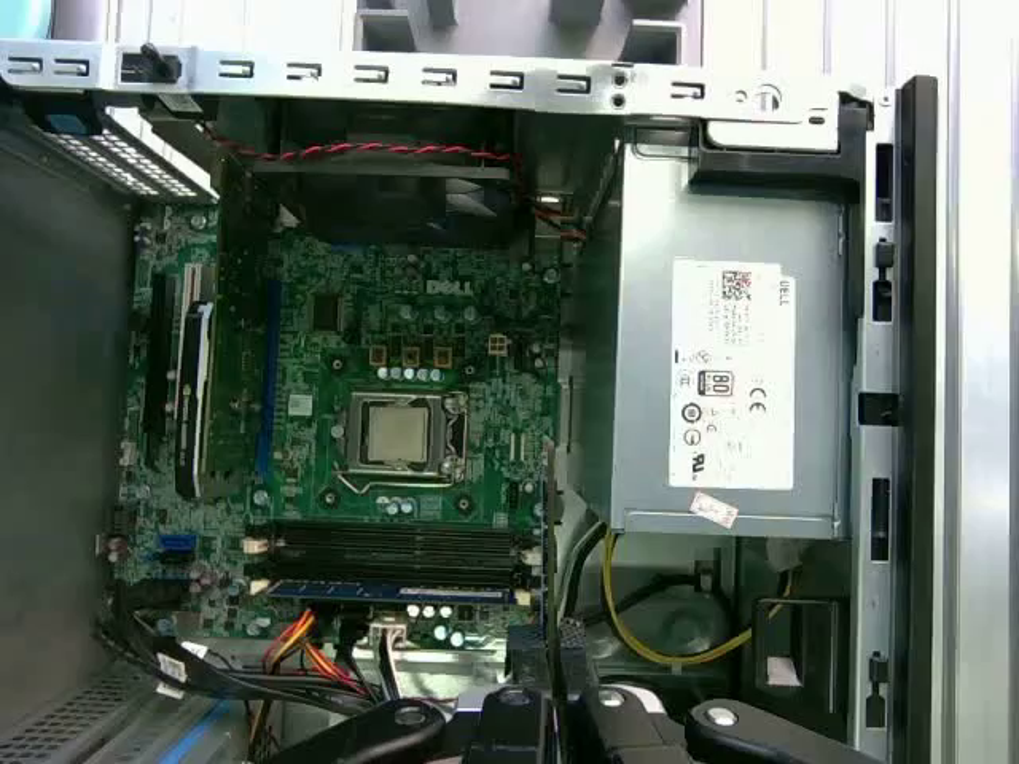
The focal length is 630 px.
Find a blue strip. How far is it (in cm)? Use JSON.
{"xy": [188, 740], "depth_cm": 27.7}
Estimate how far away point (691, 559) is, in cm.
36.2
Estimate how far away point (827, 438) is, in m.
0.214
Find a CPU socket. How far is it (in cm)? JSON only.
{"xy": [402, 433], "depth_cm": 35.0}
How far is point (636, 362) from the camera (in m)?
0.216
